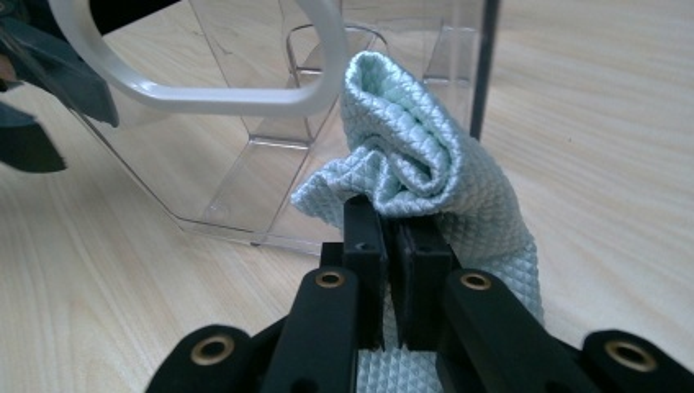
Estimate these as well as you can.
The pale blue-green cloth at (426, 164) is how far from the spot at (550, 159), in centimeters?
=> 14.2 cm
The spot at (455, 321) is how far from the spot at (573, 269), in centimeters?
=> 12.0 cm
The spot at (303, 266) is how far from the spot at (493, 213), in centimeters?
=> 10.8 cm
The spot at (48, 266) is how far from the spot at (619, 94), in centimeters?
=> 35.7 cm
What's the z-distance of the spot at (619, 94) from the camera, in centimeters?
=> 21.9 cm
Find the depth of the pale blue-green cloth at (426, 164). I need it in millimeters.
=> 87 mm
